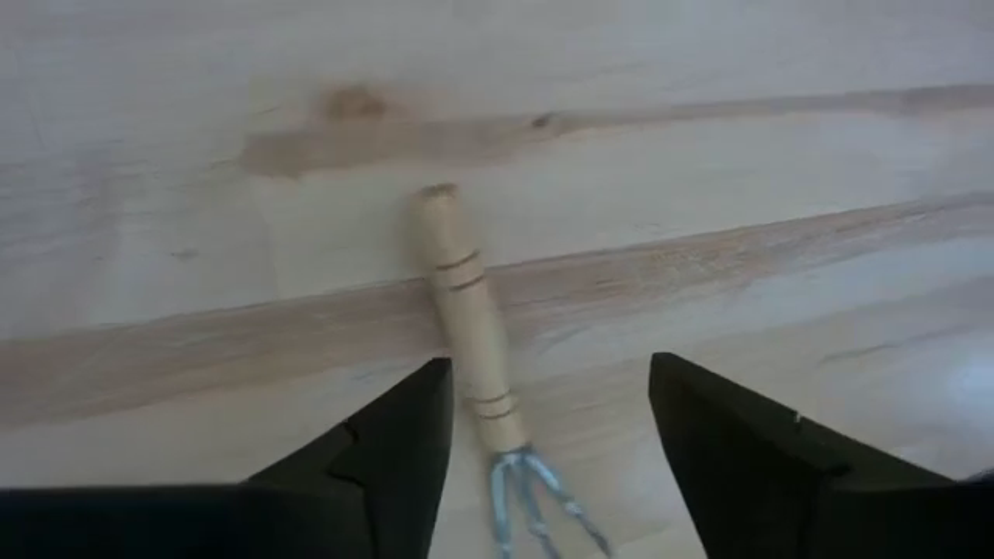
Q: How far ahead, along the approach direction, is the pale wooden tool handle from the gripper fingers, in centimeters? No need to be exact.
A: That'd be 7cm.
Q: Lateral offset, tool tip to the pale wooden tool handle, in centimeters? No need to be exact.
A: Maybe 2cm left.
